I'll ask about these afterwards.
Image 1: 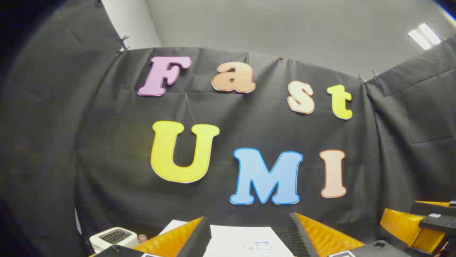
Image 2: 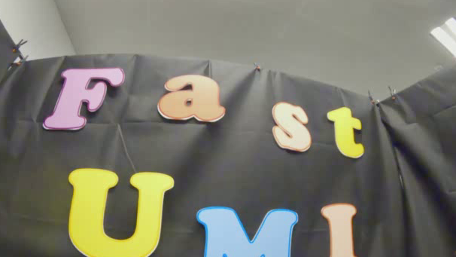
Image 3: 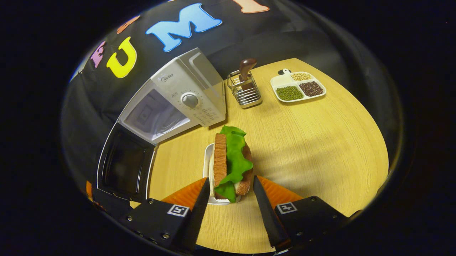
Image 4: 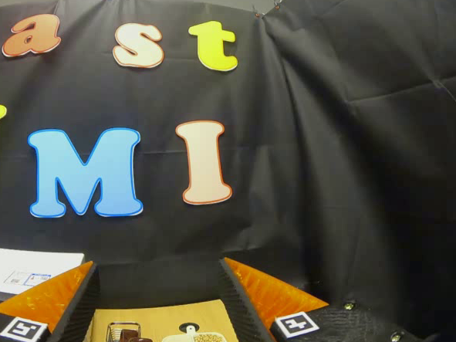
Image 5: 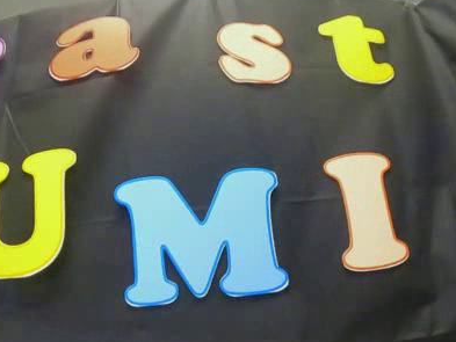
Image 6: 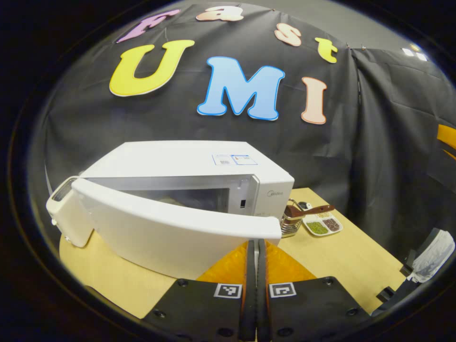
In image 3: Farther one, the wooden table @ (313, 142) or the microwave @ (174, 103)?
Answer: microwave
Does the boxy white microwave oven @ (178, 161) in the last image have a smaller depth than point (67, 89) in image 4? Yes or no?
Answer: Yes
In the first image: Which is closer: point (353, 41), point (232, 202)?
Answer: point (232, 202)
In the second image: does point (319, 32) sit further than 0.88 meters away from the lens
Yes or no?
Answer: Yes
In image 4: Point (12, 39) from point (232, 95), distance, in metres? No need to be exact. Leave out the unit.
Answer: 0.83
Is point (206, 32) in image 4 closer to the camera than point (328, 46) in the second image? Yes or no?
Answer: Yes
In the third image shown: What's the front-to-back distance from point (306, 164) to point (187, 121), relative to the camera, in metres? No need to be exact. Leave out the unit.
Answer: 0.21
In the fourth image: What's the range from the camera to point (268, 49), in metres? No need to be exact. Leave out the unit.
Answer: 0.94
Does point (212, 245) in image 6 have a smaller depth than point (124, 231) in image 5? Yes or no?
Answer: Yes
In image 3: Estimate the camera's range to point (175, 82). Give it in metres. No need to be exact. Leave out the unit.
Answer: 0.21
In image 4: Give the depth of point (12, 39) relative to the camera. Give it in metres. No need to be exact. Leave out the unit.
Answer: 0.48
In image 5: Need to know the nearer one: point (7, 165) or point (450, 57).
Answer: point (7, 165)
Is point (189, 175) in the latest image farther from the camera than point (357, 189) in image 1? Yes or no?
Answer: No
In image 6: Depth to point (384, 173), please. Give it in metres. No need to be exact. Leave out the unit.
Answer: 0.52
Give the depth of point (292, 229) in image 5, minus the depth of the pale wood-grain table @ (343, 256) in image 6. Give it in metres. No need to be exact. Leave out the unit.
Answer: 0.45
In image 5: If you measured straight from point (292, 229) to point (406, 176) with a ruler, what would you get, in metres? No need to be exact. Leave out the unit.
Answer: 0.33
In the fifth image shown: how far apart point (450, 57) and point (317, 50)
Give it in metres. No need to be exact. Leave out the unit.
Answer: 0.42
